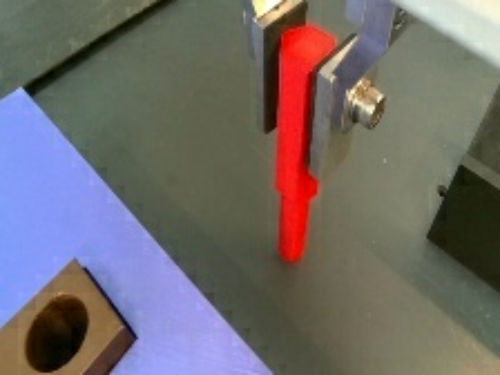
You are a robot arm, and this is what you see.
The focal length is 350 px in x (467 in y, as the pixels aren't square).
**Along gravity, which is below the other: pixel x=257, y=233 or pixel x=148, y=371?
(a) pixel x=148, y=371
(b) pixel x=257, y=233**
b

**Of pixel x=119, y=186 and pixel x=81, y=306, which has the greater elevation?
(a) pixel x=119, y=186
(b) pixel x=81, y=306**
b

